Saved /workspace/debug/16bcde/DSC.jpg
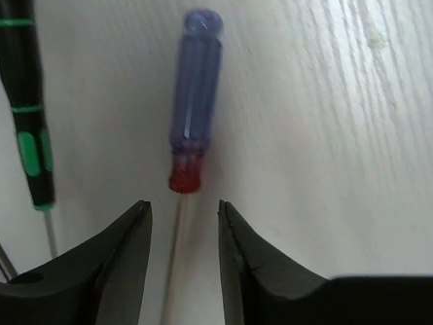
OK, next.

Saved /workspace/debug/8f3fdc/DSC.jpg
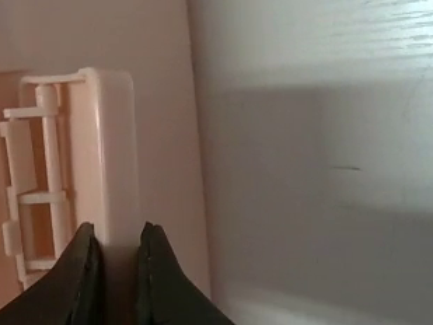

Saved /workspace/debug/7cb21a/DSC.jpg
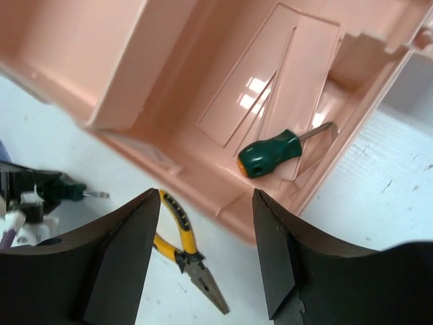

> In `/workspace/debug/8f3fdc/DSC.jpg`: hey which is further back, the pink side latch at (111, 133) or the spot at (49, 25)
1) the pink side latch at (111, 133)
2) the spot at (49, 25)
2
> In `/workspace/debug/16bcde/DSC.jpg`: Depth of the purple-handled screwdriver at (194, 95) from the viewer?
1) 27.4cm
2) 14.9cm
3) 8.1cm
2
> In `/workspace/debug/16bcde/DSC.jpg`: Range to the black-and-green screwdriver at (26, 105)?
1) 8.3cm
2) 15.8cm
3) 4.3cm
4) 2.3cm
2
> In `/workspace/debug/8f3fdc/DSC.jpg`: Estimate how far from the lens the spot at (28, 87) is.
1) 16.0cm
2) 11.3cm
1
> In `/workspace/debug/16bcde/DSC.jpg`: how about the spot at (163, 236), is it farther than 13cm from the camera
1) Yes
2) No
1
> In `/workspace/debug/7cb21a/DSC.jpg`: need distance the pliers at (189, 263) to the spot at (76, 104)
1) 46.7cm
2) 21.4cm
2
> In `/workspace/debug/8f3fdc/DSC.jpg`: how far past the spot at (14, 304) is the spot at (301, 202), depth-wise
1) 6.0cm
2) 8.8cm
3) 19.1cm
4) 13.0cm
4
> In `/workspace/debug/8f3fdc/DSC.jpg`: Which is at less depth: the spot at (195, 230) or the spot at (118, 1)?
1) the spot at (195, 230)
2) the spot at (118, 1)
2
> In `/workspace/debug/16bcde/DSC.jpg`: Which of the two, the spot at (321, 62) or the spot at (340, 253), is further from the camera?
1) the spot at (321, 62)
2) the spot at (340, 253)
2
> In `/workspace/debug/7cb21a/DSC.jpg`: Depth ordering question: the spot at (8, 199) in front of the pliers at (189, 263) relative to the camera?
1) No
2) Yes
2
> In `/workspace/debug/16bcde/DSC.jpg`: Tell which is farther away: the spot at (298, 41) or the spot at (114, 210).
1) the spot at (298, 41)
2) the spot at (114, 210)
2
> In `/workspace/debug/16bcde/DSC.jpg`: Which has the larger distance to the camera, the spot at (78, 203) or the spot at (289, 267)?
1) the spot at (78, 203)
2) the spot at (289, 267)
1
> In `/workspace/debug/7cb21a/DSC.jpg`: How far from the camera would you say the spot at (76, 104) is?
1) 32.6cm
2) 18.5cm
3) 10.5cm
2
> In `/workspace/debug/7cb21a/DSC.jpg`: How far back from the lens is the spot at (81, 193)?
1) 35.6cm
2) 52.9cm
1
